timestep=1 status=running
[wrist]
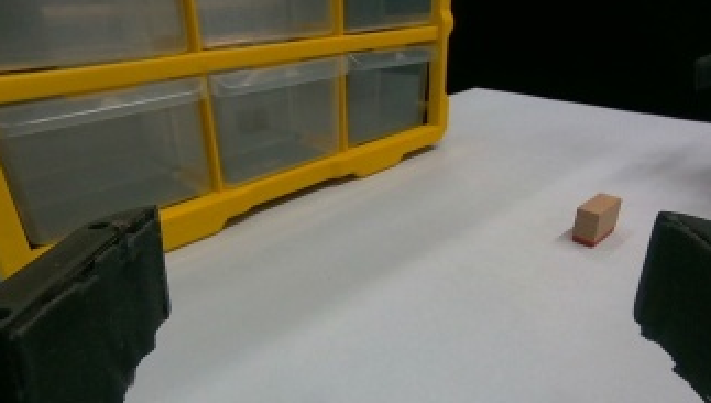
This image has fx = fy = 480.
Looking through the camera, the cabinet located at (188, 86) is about 30 cm away.
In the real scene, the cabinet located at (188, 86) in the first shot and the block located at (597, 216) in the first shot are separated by 27 cm, point to point.
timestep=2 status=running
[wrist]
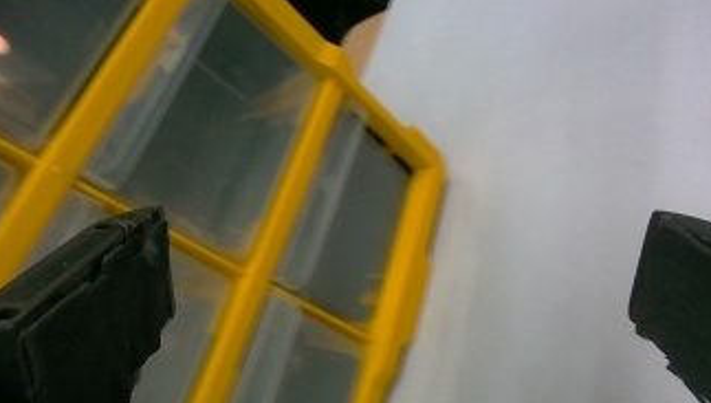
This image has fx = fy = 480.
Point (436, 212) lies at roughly 33 cm from the camera.
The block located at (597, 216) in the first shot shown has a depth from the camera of 30 cm.
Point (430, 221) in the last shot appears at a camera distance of 31 cm.
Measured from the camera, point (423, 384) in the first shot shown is 21 cm away.
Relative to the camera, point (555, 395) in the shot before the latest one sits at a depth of 20 cm.
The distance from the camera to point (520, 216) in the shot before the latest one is 35 cm.
